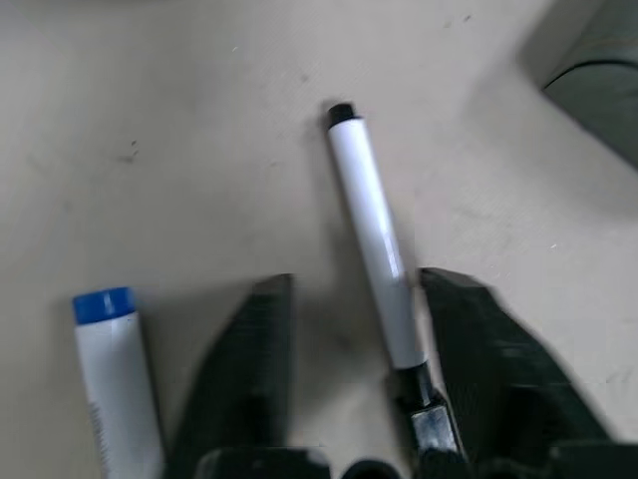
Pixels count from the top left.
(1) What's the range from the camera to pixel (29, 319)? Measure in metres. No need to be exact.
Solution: 0.11 m
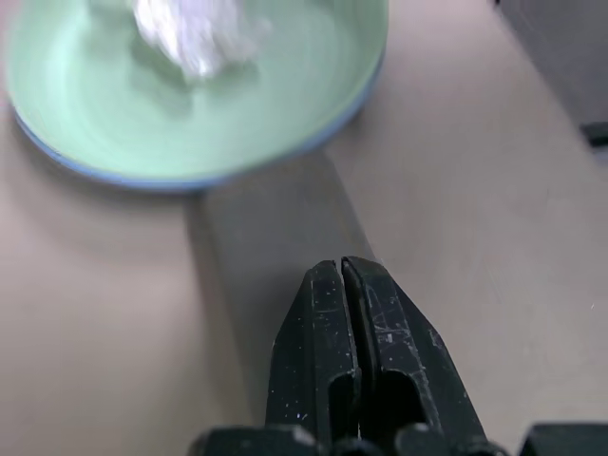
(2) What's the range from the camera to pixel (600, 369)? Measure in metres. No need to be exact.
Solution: 0.13 m
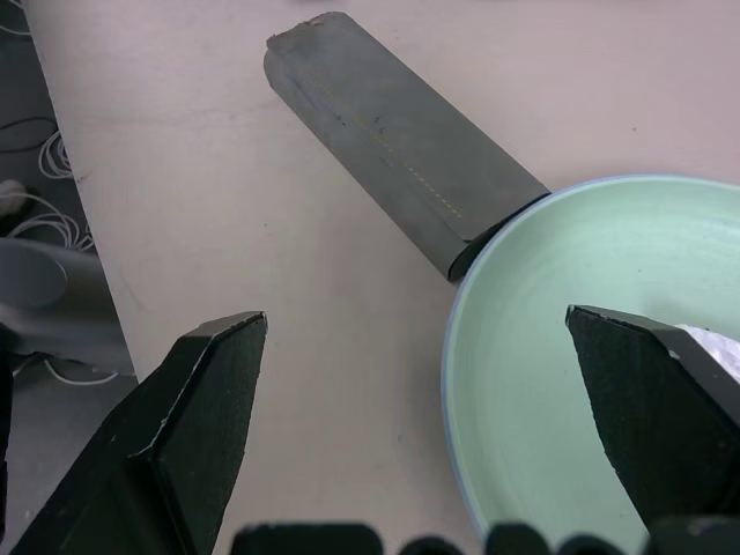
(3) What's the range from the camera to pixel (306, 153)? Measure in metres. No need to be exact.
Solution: 0.21 m
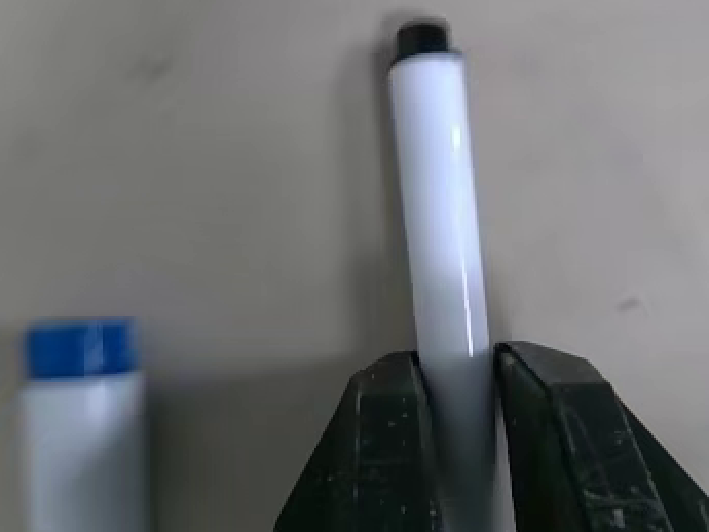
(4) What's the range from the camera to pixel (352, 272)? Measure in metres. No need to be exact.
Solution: 0.11 m
